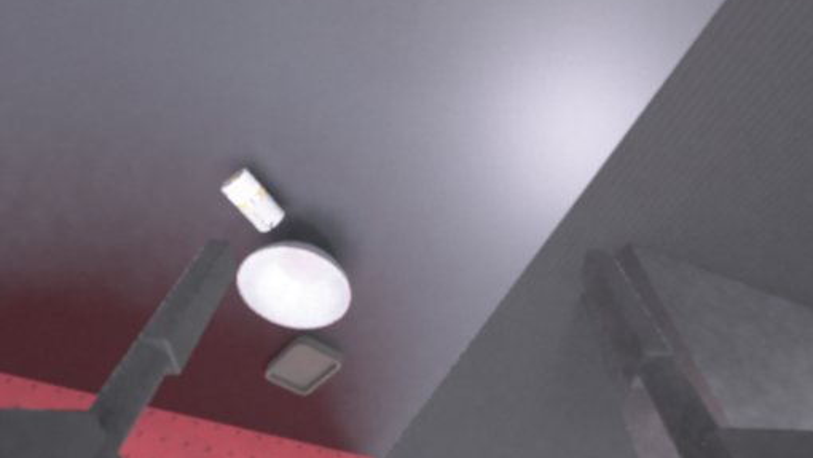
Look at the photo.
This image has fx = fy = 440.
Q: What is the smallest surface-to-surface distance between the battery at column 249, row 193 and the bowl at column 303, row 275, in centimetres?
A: 1.3 cm
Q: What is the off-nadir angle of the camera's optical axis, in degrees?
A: 37°
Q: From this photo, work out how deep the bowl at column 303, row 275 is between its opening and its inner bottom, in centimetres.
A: 3.5 cm
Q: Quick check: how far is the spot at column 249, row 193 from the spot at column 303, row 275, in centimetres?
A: 11.3 cm
